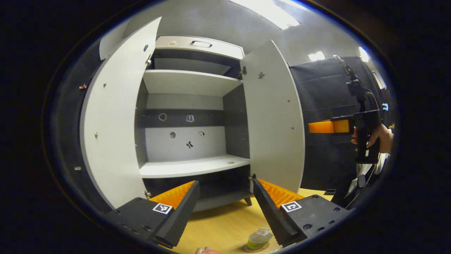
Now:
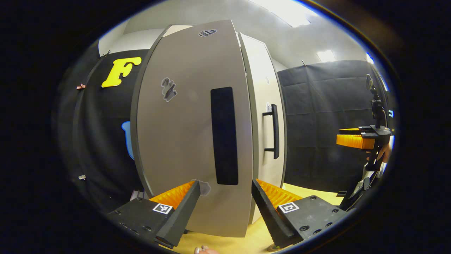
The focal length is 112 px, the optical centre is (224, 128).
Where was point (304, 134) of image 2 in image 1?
hidden
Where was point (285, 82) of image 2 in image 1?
hidden
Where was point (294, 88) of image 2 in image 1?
hidden
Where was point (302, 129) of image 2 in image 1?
hidden
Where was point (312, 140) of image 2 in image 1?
hidden
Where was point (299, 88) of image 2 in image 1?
hidden
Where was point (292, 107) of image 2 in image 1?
hidden
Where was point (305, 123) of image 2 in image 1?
hidden
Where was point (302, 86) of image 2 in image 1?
hidden
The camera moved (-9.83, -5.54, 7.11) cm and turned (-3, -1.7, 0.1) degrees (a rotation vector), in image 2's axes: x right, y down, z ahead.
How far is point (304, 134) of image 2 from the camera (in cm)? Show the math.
In image 1: hidden, so can't triangulate
Depth ~ 90.0 cm
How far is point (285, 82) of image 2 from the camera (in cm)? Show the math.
In image 1: hidden, so can't triangulate
Depth ~ 104.1 cm
